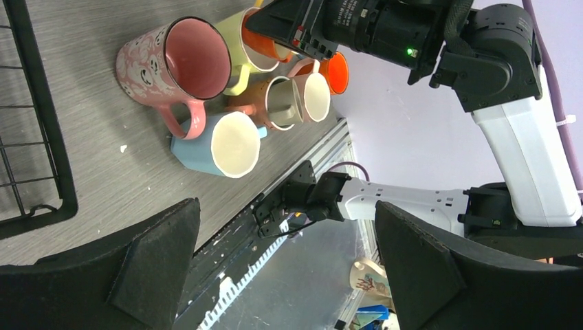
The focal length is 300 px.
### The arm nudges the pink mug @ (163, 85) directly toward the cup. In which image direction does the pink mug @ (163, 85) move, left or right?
right

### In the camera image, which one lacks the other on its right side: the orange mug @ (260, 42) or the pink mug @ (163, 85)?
the orange mug

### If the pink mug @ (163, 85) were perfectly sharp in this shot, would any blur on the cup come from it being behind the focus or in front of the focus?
behind the focus

